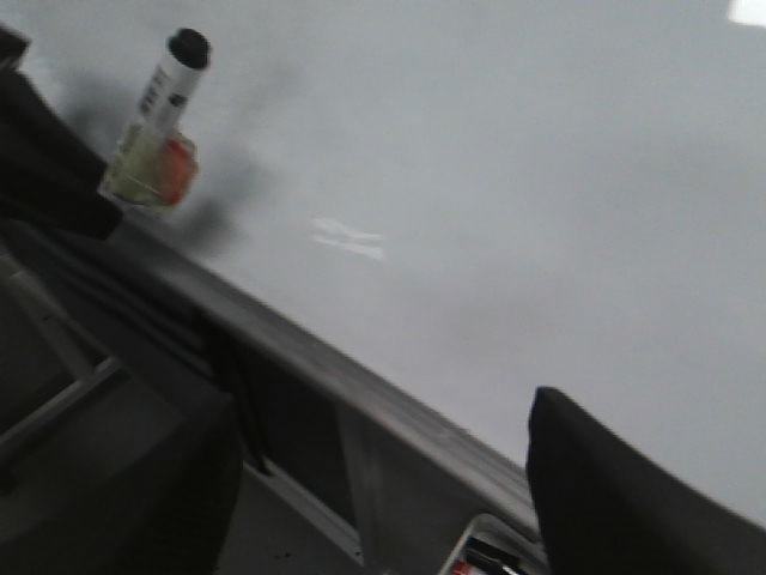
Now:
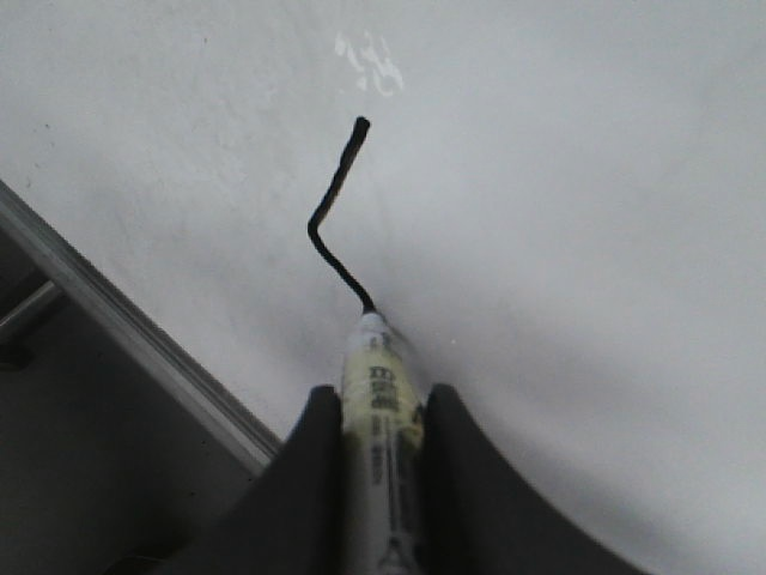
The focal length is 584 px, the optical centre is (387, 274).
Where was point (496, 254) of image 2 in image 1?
[398, 123]
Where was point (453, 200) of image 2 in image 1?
[370, 98]
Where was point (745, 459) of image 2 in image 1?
[551, 204]
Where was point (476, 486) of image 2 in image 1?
on the gripper
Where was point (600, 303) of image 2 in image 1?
[458, 134]
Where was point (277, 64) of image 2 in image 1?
[263, 47]
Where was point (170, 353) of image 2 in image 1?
[182, 266]
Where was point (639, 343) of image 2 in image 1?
[483, 151]
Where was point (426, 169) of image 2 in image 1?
[354, 84]
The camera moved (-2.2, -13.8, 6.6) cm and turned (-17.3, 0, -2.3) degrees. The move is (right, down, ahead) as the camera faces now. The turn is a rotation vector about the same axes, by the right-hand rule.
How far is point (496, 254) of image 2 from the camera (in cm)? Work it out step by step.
In image 1: (398, 123)
Lens distortion: small
With the camera's turn undone = (398, 123) rotated by (17.3, 0, 2.3) degrees = (410, -87)
Shift in y = -87 − 254 = -341 px
Pixels from centre = -87 − 274 = -361 px
Depth = (focal length × move down − pixels from centre × move ahead) ÷ shift = (584 × (-13.8) − (-361) × 6.6) ÷ (-341) = (-8059.2 − (-2382.6)) ÷ (-341) = -5676.6 ÷ (-341) = 16.6 cm
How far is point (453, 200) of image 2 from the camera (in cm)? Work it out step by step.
In image 1: (370, 98)
Lens distortion: small
With the camera's turn undone = (370, 98) rotated by (17.3, 0, 2.3) degrees = (379, -122)
Shift in y = -122 − 200 = -322 px
Pixels from centre = -122 − 274 = -396 px
Depth = (focal length × move down − pixels from centre × move ahead) ÷ shift = (584 × (-13.8) − (-396) × 6.6) ÷ (-322) = (-8059.2 − (-2613.6)) ÷ (-322) = -5445.6 ÷ (-322) = 16.9 cm
